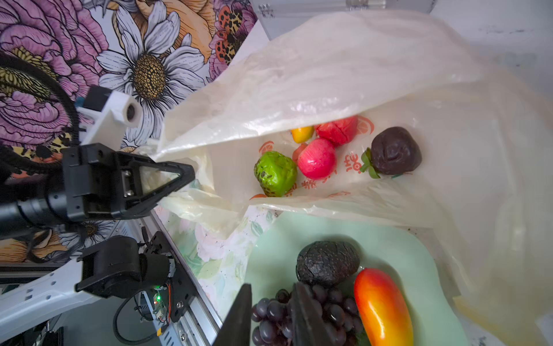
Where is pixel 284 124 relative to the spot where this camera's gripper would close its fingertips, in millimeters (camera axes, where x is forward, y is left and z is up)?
(30, -9, 85)

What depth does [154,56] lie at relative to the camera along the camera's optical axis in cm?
51.1

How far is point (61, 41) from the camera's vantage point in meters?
0.399

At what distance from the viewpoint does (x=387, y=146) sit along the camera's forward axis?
249 millimetres

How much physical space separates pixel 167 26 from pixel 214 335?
2.202 ft

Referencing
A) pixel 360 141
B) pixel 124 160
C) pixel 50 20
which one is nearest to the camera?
pixel 124 160

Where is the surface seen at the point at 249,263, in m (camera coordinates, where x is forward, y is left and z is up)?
(0.274, 0.030, -0.105)

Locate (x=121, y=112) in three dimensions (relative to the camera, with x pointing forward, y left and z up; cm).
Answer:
(22.3, 17.2, 7.6)

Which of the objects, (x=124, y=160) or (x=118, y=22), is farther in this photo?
(x=118, y=22)

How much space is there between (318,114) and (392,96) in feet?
0.135

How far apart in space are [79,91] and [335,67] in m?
0.585

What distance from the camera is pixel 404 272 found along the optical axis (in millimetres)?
206

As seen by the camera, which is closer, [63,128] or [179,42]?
[63,128]

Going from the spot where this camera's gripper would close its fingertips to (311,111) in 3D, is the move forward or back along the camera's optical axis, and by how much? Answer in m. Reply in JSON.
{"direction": "forward", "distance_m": 0.027}

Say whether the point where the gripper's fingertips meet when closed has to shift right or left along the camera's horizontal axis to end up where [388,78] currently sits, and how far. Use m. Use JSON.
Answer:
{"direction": "right", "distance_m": 0.071}

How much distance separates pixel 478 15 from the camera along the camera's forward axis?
29.4cm

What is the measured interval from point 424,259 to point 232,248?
292 millimetres

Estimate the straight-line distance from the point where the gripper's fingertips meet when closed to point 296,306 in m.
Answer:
0.021

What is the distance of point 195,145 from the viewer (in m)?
0.140

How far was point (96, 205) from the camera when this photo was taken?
19.2cm

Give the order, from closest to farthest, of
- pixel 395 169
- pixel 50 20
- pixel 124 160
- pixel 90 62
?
pixel 124 160 → pixel 395 169 → pixel 50 20 → pixel 90 62

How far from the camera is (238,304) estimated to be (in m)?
0.078

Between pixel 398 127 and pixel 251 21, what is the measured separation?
0.638 metres

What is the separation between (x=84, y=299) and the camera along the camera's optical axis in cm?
30.3

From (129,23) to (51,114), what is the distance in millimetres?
258

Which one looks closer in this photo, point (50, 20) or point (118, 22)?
point (50, 20)

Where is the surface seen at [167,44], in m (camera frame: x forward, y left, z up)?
(0.520, 0.277, 0.348)
